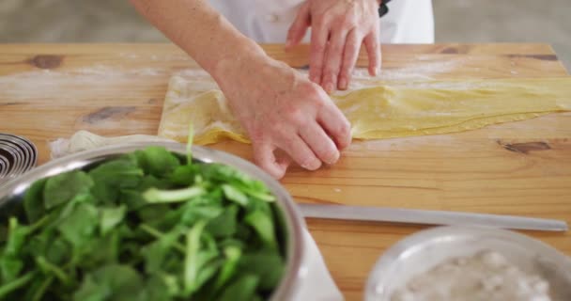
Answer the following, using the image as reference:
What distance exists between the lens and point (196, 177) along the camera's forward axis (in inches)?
19.6

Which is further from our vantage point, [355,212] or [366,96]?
[366,96]

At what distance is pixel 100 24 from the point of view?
2607 mm

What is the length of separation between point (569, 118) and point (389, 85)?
0.29 meters

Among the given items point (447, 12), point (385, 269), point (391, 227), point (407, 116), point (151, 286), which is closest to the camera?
point (151, 286)

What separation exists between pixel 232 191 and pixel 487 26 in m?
2.27

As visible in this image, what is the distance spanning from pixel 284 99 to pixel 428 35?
2.45ft

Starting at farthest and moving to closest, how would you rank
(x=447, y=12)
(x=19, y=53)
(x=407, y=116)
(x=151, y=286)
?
(x=447, y=12) > (x=19, y=53) > (x=407, y=116) > (x=151, y=286)

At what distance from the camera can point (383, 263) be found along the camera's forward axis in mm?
500

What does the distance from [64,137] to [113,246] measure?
0.48 metres

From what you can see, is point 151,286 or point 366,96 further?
point 366,96

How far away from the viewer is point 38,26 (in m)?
2.60

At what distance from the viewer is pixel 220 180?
1.68ft

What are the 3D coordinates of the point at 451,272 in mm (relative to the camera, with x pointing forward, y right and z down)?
(508, 158, 116)

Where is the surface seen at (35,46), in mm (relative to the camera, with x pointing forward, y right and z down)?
(1114, -522, -217)

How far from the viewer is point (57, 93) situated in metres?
0.97

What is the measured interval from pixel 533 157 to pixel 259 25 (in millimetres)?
660

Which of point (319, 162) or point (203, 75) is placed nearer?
point (319, 162)

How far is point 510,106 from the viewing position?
0.86 meters

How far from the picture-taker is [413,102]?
88cm

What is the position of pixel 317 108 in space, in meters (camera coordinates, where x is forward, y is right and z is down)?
(0.74, 0.04, -0.06)

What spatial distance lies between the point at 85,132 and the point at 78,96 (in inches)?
7.9

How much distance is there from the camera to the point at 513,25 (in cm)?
245
